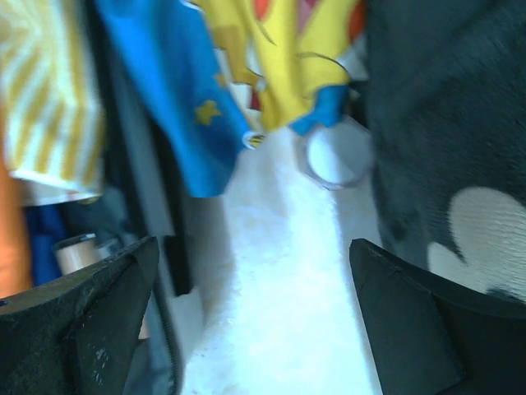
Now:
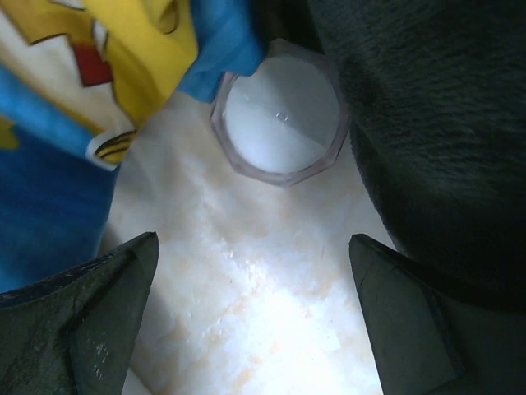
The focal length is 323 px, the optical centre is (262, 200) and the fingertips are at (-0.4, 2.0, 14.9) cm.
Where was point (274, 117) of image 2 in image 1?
[335, 152]
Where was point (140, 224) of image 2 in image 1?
[236, 191]
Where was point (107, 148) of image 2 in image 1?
[253, 138]
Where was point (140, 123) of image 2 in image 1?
[266, 134]
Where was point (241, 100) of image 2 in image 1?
[320, 139]
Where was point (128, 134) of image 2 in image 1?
[263, 136]
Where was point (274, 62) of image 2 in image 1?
[342, 125]
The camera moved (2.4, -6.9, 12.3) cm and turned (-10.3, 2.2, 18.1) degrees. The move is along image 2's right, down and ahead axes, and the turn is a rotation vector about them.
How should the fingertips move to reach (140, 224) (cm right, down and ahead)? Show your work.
Match in image 1: (236, 191)
Lens distortion: small
Without the rotation = (236, 191) rotated by (10.3, -2.2, -18.1) degrees = (212, 144)
Shift in y = 144 − 224 = -80 px
Pixels from centre = 144 − 200 = -56 px
Depth = (focal length × move down − pixels from centre × move ahead) ÷ shift = (323 × (-6.9) − (-56) × 12.3) ÷ (-80) = (-2228.7 − (-688.8)) ÷ (-80) = -1539.9 ÷ (-80) = 19.2 cm
Right of the camera = (x − centre x) × depth ÷ focal length = (140 − 262) × 19.2 ÷ 323 = -7.3 cm
Down from the camera = (y − centre y) × depth ÷ focal length = (224 − 200) × 19.2 ÷ 323 = 1.4 cm
From the fingertips = (right, down, depth) − fingertips = (-7.3, 1.4, 19.2) − (-0.4, 2.0, 14.9) = (-6.9, -0.6, 4.3) cm
If I closed now, would that point be between the fingertips? no
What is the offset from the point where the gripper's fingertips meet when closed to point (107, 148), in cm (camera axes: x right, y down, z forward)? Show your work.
Match in image 1: (253, 138)
Lens distortion: small
Without the rotation = (253, 138) rotated by (10.3, -2.2, -18.1) degrees = (211, 84)
Shift in x = 211 − 107 = 104 px
Pixels from centre = 211 − 262 = -51 px
Depth = (focal length × move right − pixels from centre × move ahead) ÷ shift = (323 × 2.4 − (-51) × 12.3) ÷ 104 = (775.2 − (-627.3)) ÷ 104 = 1402.5 ÷ 104 = 13.5 cm
Right of the camera = (x − centre x) × depth ÷ focal length = (107 − 262) × 13.5 ÷ 323 = -6.5 cm
Down from the camera = (y − centre y) × depth ÷ focal length = (148 − 200) × 13.5 ÷ 323 = -2.2 cm
From the fingertips = (right, down, depth) − fingertips = (-6.5, -2.2, 13.5) − (-0.4, 2.0, 14.9) = (-6.1, -4.2, -1.4) cm
If I closed now, would that point be between the fingertips? no
